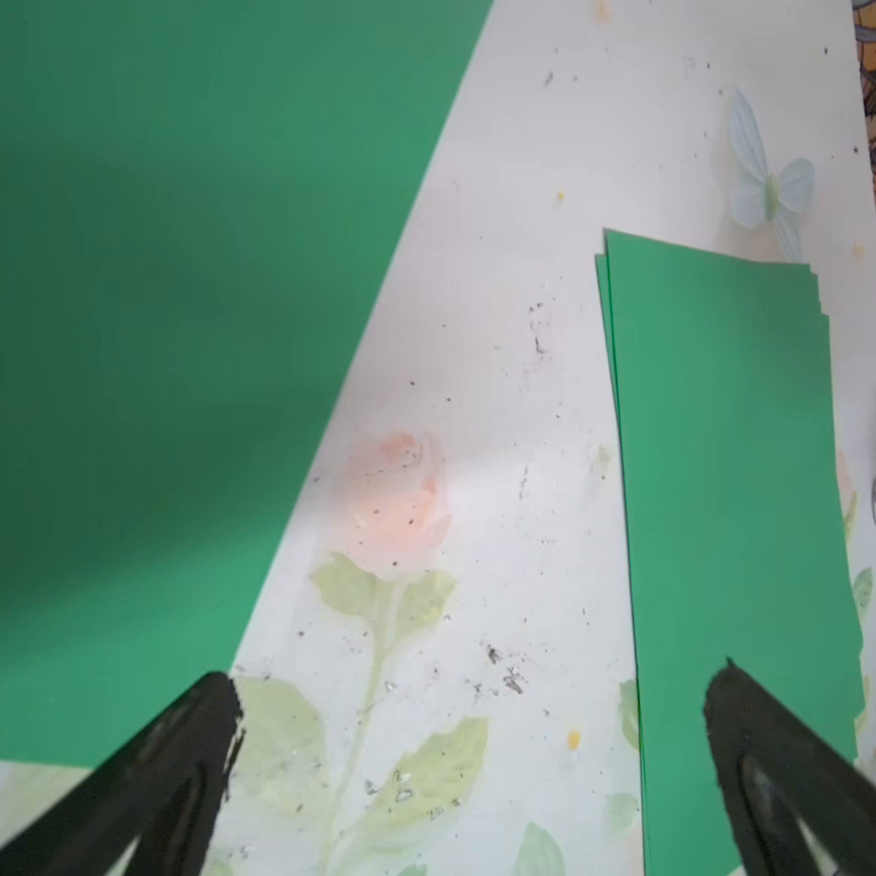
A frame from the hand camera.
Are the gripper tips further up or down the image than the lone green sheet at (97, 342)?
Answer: Down.
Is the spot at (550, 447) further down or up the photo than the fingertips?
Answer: Up.
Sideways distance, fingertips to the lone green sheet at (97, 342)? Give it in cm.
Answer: Left 10.4 centimetres.
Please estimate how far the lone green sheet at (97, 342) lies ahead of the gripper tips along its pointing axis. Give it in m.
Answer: 0.066 metres.
